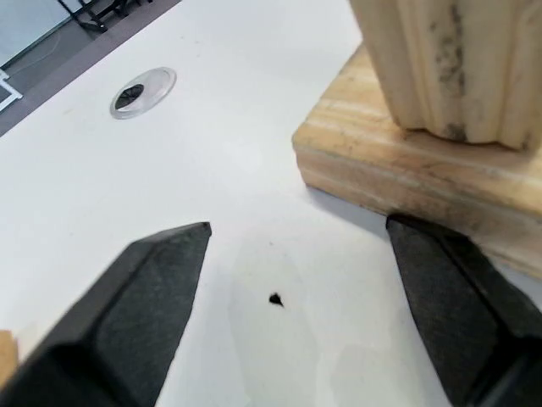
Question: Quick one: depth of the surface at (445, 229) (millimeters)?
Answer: 75 millimeters

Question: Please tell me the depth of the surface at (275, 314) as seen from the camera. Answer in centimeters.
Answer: 10.5 centimeters

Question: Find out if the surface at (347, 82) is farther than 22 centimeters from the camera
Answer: no

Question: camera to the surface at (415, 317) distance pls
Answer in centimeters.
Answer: 7.5 centimeters

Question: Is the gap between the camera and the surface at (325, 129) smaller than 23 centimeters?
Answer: yes

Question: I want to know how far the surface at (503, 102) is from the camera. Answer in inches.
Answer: 2.5 inches

